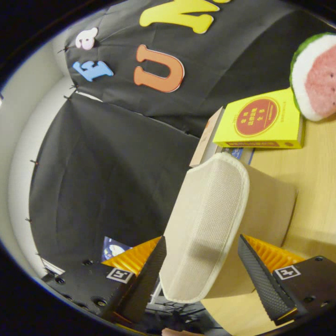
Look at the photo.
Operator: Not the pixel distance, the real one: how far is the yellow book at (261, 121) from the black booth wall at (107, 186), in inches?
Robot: 42.2 in
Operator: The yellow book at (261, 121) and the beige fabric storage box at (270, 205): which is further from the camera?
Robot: the yellow book
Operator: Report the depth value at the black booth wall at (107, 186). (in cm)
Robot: 106.4 cm
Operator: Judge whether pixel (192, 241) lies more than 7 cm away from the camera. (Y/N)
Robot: Y
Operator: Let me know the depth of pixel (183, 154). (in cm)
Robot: 99.5 cm
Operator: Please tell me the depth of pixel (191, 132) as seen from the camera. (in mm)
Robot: 962 mm
